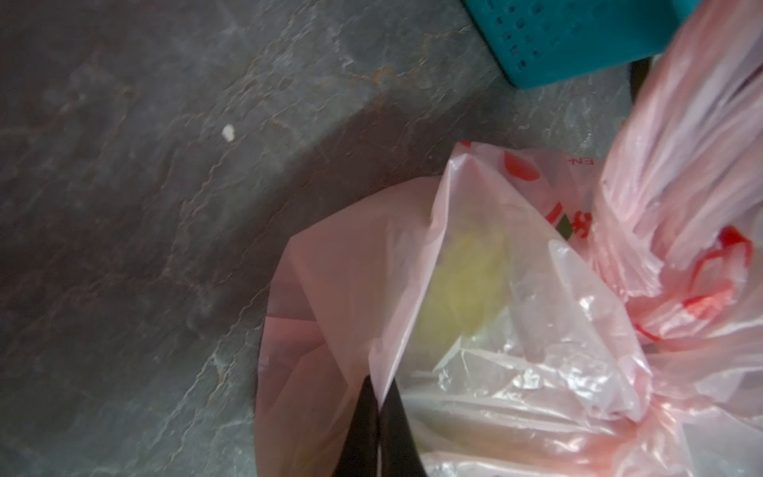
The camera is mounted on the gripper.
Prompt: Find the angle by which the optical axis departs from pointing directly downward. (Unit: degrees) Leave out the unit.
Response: 22

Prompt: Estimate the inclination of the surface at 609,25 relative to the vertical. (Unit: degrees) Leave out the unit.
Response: 20

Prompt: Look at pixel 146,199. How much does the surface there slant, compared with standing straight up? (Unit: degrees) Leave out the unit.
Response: 90

